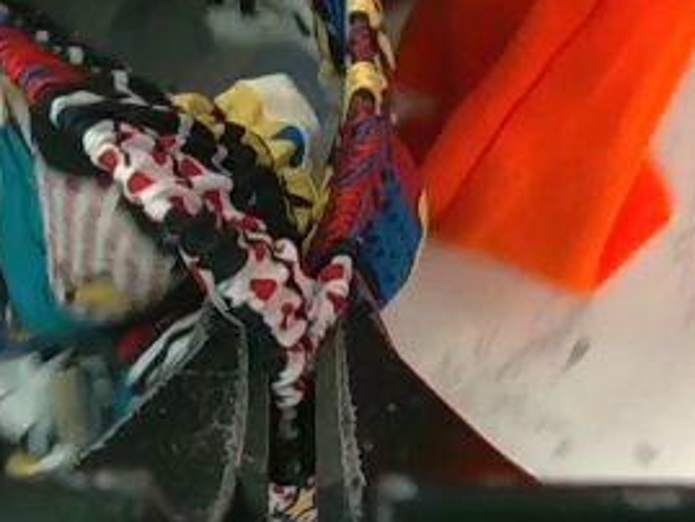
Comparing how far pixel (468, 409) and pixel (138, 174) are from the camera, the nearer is pixel (138, 174).
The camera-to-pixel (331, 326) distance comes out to 0.120m.
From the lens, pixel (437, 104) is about 0.381m away.
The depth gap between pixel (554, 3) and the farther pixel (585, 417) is 0.233m.
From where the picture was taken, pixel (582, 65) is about 0.278m away.
